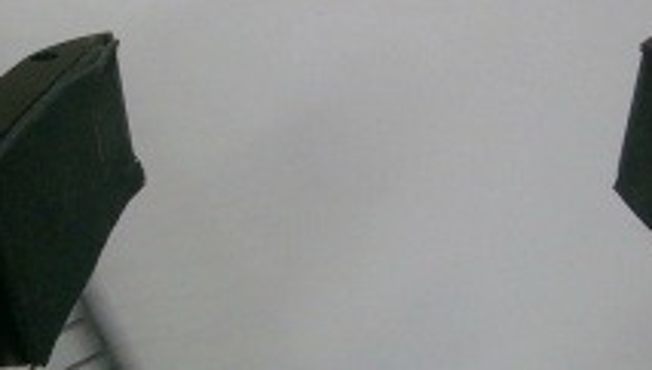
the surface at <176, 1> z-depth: 265 millimeters
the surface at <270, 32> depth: 264 millimeters
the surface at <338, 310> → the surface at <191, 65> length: 108 millimeters
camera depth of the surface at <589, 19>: 286 millimeters
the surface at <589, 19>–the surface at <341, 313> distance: 173 millimeters
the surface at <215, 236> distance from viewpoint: 227 millimeters
